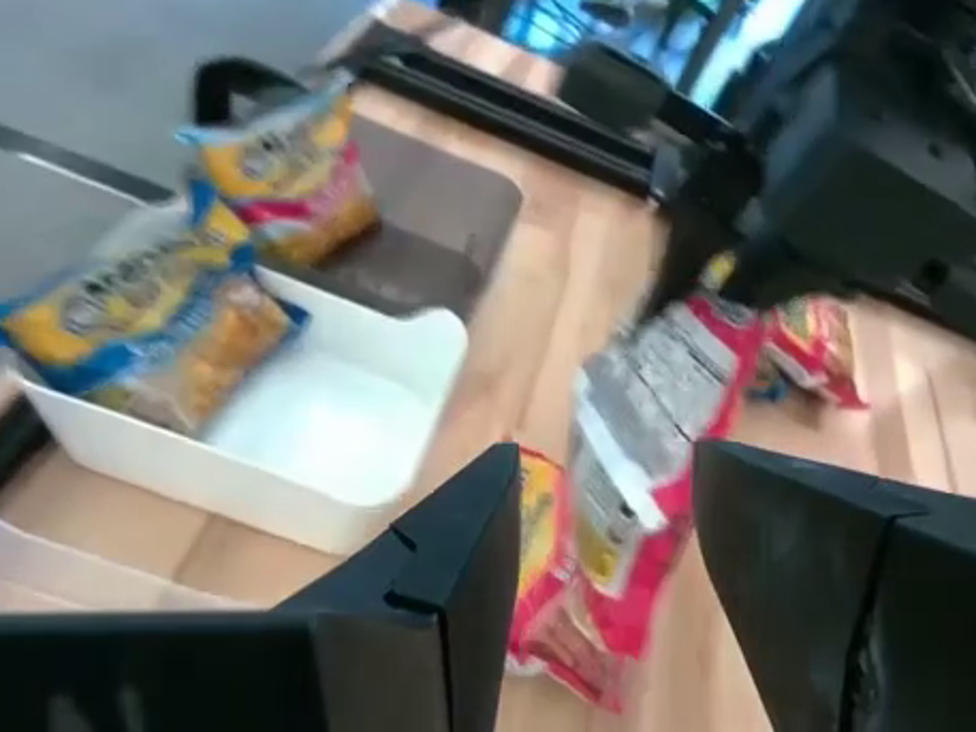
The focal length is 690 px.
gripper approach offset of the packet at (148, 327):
24 centimeters.
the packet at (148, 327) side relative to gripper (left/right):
Left.
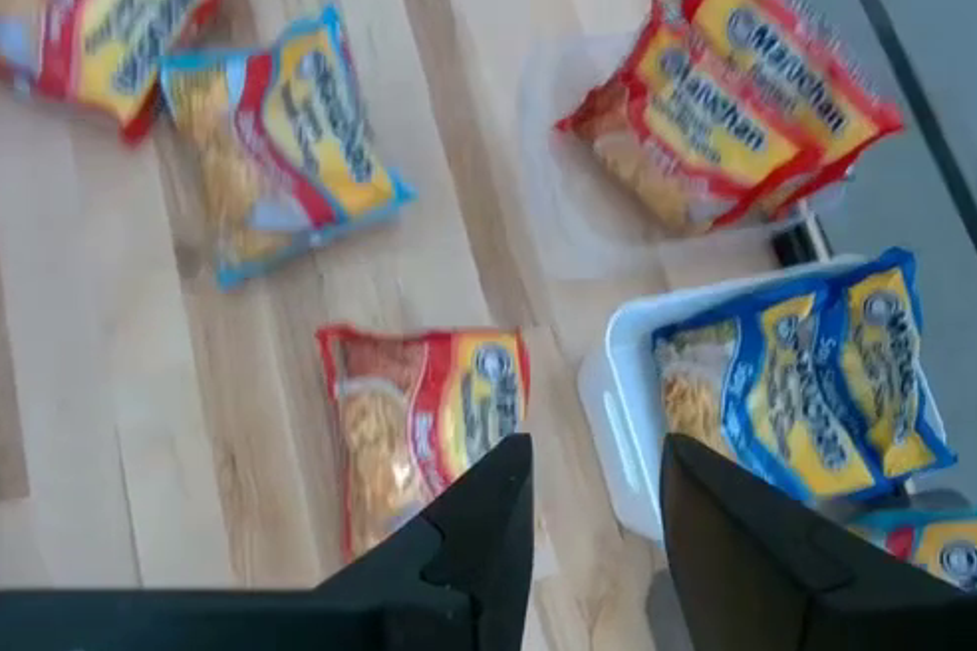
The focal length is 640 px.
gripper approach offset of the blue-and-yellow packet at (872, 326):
27 centimeters.
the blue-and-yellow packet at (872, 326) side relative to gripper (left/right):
Right.
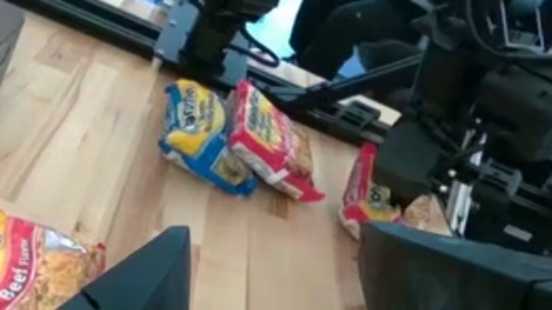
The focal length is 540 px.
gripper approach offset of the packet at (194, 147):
39 centimeters.
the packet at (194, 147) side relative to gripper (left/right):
Left.
